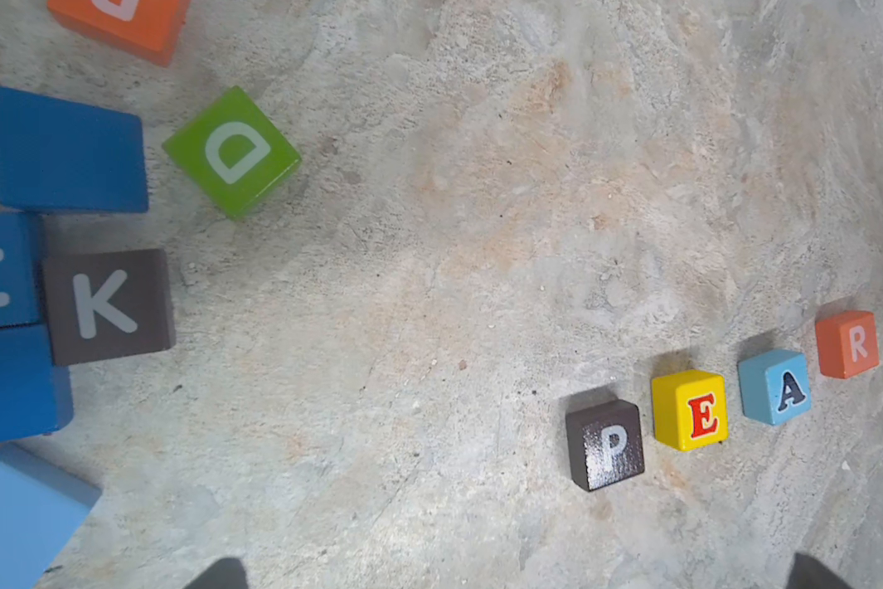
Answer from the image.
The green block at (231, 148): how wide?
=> About 28 millimetres, judging by the image.
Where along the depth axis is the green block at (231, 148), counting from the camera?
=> 177 millimetres, roughly.
